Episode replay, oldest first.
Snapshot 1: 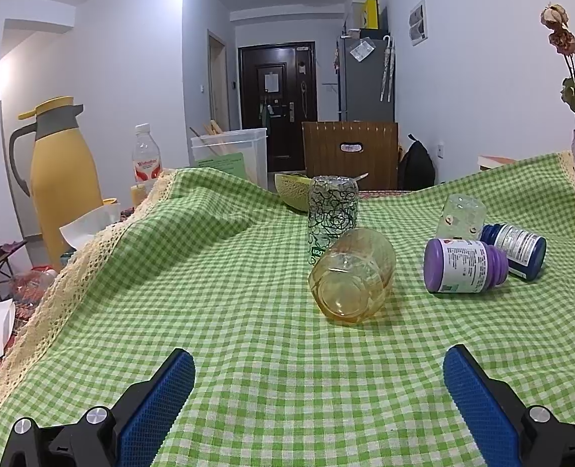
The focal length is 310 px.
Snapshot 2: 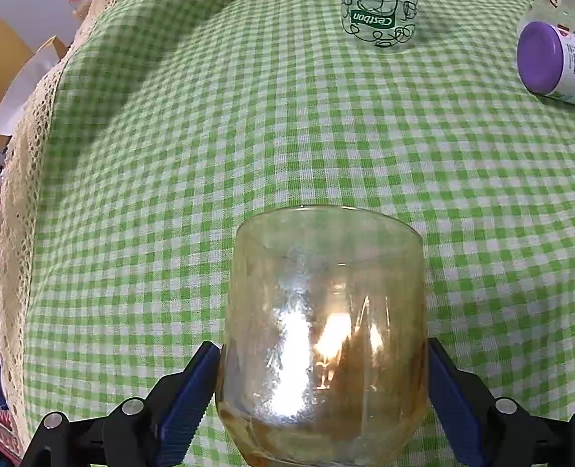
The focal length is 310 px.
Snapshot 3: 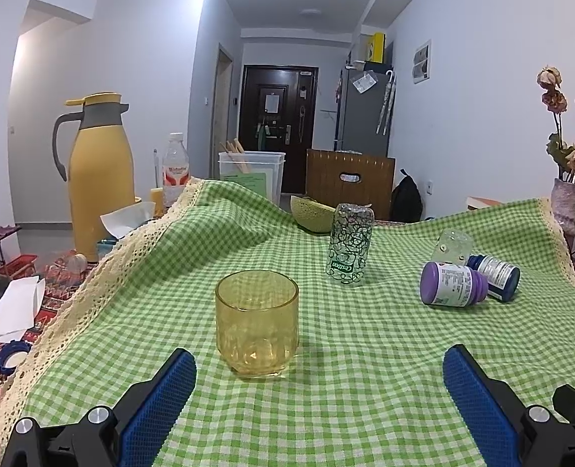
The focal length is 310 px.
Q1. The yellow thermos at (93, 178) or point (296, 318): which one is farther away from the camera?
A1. The yellow thermos at (93, 178).

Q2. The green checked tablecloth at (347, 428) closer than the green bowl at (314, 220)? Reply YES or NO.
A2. YES.

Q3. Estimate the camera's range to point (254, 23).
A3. Approximately 3.856 m.

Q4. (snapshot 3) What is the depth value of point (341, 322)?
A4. Approximately 0.375 m.

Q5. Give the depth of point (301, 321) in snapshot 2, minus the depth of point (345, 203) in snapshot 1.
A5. -0.284 m.

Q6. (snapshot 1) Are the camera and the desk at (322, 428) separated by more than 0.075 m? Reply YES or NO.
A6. YES.

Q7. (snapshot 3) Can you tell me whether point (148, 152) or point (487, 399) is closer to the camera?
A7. Point (487, 399).

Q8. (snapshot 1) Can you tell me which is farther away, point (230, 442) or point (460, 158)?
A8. Point (460, 158).

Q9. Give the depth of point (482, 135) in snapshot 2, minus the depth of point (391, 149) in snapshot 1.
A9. -1.013 m.

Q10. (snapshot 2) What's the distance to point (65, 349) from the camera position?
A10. Approximately 0.179 m.

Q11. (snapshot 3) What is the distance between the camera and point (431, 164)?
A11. Approximately 2.059 m.

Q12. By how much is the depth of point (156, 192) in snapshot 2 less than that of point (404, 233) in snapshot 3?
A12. 0.547 m.

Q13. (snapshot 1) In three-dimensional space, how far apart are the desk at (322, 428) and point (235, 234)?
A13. Approximately 0.408 m.

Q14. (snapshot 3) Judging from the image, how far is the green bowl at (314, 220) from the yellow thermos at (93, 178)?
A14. Approximately 0.478 m.

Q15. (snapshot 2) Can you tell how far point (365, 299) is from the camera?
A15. Approximately 0.079 m.

